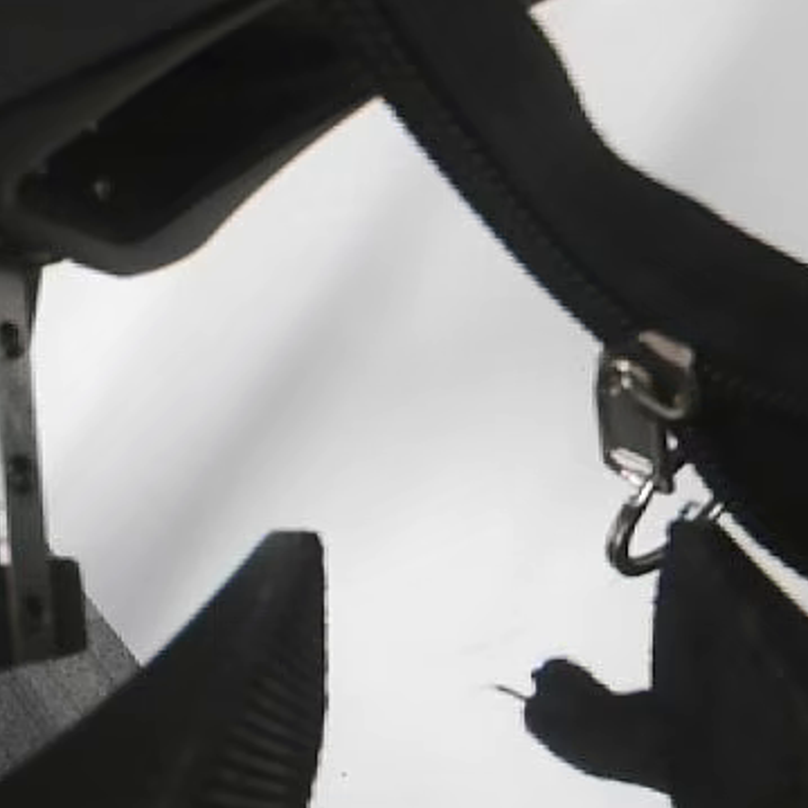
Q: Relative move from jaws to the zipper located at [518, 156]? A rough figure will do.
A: 3 millimetres to the right, 50 millimetres up, 3 millimetres forward
